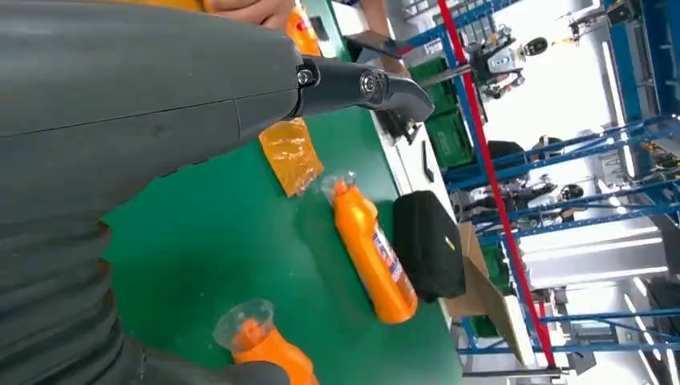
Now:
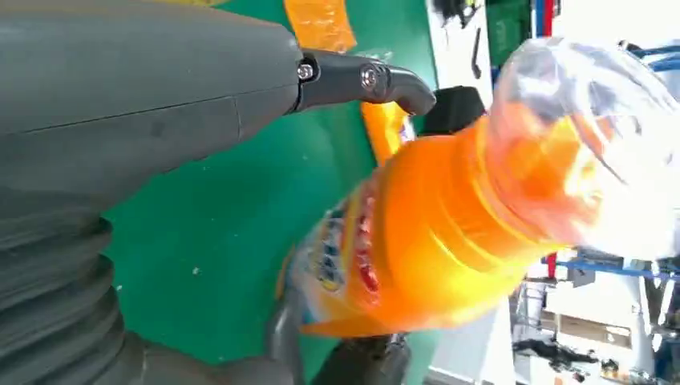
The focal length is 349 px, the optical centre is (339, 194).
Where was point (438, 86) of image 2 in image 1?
[398, 193]
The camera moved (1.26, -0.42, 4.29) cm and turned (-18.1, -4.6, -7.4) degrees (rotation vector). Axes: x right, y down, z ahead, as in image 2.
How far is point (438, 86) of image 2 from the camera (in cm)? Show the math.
In image 1: (398, 193)
Lens distortion: small
Corrected for the turn = (398, 193) rotated by (18.1, 4.6, 7.4) degrees = (438, 88)
Parallax in y = 88 - 86 = 2 px, too small to triangulate
Estimated depth: about 80.5 cm
